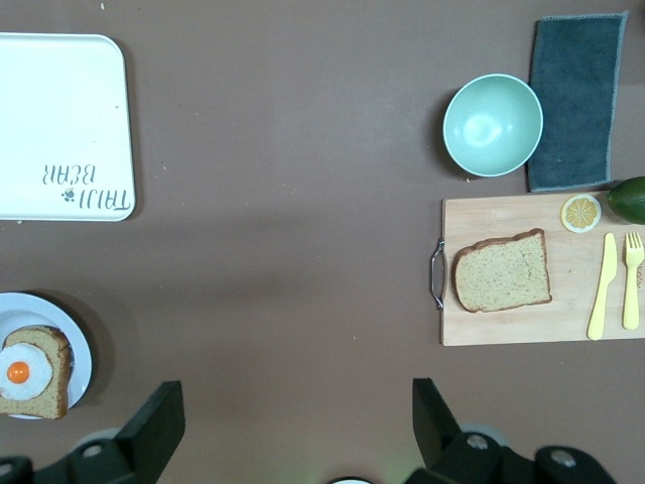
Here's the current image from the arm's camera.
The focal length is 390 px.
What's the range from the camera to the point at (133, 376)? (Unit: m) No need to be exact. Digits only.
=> 0.66
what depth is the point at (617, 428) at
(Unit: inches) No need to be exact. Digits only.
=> 26
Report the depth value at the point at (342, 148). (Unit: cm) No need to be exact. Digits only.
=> 58
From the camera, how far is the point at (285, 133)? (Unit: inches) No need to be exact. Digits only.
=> 23
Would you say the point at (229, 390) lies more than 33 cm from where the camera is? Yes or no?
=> Yes
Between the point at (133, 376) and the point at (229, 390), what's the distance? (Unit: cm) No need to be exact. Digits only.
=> 17
